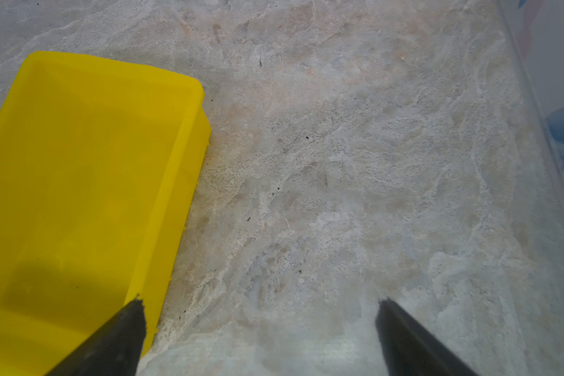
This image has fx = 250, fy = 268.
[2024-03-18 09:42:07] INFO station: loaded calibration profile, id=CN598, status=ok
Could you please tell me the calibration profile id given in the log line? The calibration profile id is CN598.
How far forward along the gripper's axis does the bin at (81, 182) sit relative to the gripper's fingertips? Round it. 18 cm
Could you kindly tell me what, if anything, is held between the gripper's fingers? Nothing at all
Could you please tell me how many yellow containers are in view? Just one
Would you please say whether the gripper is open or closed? It's open
